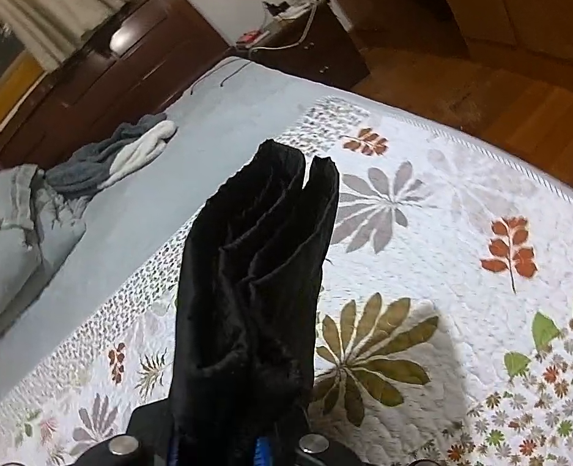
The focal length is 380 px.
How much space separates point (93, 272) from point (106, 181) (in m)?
0.57

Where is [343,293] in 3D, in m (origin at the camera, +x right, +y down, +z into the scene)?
(0.067, 0.068, 0.428)

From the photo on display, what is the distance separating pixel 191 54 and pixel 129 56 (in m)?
0.31

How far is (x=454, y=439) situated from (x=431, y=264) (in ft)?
0.60

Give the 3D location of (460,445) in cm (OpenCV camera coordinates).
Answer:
(15.1, 16.3, 24.7)

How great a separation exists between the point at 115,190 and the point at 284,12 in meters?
1.29

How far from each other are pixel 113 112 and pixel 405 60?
1551 mm

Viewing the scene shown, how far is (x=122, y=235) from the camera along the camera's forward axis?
1.03 m

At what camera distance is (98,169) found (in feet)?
4.65

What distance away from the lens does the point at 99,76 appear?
1.66 metres

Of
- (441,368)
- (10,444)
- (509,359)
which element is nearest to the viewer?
(509,359)

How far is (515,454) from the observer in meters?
0.22

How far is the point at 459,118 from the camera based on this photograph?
4.240 ft

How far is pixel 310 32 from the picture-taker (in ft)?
5.43

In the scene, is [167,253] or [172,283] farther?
[167,253]

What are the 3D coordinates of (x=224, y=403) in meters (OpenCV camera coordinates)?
(-0.014, 0.040, 0.082)

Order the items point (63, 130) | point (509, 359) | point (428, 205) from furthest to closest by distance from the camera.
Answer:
point (63, 130) > point (428, 205) > point (509, 359)

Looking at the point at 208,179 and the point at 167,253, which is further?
the point at 208,179

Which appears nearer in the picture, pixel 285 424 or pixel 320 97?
pixel 285 424

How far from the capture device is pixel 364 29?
6.584 ft

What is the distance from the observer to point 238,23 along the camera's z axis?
1807 millimetres

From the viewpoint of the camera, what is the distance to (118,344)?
677 mm

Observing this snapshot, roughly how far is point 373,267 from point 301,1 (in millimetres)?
1920
